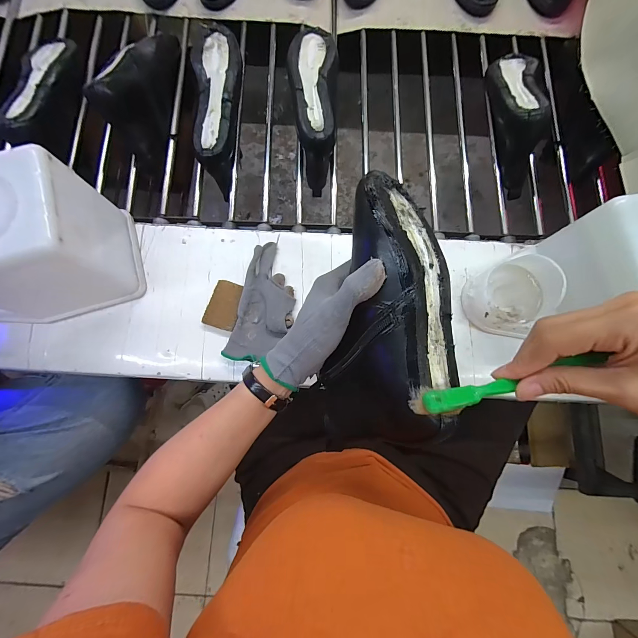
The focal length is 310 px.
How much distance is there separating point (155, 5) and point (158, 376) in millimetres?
736

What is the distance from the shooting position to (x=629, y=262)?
31.8 cm

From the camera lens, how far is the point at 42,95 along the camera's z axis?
496mm

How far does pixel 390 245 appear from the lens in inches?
9.72

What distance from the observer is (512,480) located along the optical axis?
114.5 centimetres

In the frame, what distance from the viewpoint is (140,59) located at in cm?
51.3

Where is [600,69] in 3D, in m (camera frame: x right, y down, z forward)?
(0.408, -0.362, 0.448)

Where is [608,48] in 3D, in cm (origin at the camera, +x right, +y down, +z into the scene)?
(40.9, -38.2, 43.6)

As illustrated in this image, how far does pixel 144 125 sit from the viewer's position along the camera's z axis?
1.703 ft

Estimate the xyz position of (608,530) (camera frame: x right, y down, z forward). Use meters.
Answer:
(1.046, 0.765, 1.115)

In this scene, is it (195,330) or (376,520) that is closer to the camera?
(376,520)

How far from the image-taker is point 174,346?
44.3cm

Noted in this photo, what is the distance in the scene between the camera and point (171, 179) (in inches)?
21.66

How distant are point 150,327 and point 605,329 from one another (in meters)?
0.49

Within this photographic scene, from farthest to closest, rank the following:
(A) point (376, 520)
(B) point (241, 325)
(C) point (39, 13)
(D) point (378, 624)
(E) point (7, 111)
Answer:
(C) point (39, 13) > (E) point (7, 111) > (B) point (241, 325) > (A) point (376, 520) > (D) point (378, 624)

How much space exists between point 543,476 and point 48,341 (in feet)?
4.73

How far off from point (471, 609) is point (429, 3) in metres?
0.93

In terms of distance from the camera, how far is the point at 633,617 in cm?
102.0

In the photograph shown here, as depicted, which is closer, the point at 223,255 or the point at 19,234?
the point at 19,234

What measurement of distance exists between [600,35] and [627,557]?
1531mm

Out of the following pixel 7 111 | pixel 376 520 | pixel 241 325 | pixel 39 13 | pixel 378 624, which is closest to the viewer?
pixel 378 624

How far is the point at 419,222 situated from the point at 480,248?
246mm

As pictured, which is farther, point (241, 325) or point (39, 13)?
point (39, 13)
